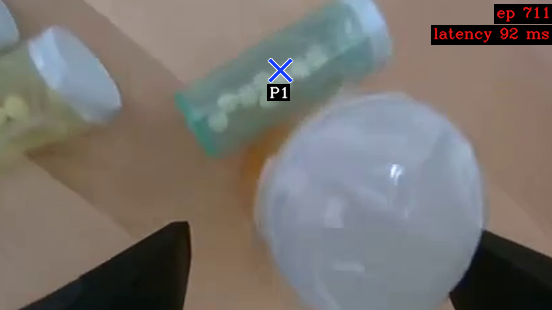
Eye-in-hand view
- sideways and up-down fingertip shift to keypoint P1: left by 1.0 cm; up by 3.8 cm
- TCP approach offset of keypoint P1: 3.7 cm
